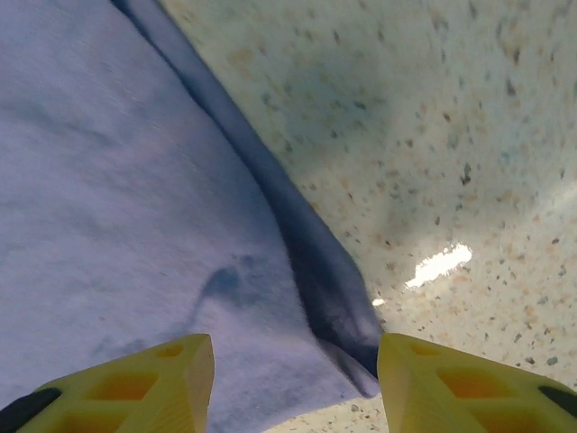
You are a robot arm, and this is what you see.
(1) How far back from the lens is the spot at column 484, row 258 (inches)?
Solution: I'd say 4.5 in.
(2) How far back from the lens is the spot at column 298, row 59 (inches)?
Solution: I'd say 4.0 in.
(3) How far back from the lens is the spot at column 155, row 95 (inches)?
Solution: I'd say 4.3 in.
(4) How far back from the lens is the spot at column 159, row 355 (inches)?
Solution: I'd say 3.1 in.
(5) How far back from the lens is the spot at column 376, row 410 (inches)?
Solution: I'd say 5.5 in.
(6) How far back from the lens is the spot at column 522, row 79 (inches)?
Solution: I'd say 3.8 in.
